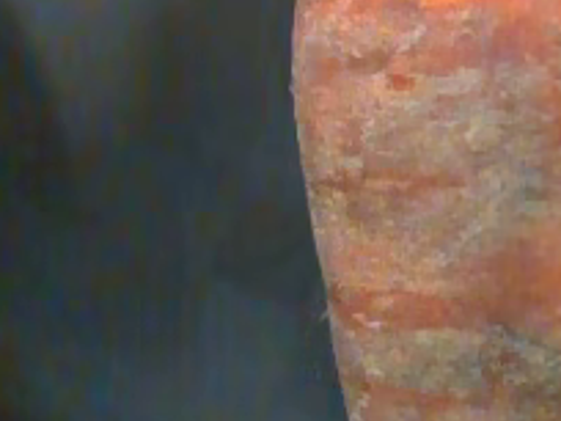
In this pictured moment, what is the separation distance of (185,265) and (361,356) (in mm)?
43

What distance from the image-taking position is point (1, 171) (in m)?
0.121

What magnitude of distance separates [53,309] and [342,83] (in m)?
0.061

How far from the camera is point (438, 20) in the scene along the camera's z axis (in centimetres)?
7.1

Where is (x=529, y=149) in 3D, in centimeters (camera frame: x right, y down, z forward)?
(2.0, -0.5, 7.1)

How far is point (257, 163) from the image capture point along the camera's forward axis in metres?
0.113

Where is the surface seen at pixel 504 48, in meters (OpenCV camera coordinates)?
(0.018, -0.013, 0.070)

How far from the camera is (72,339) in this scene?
0.397ft

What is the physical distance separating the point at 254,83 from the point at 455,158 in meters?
0.045

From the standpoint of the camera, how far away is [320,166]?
0.257 feet

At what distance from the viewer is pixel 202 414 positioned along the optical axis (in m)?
0.118

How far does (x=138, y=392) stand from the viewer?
12.0 centimetres

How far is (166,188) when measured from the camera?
0.116 metres

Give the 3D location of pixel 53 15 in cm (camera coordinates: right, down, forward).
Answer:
(-2.6, -2.3, 11.7)

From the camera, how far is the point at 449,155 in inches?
2.82
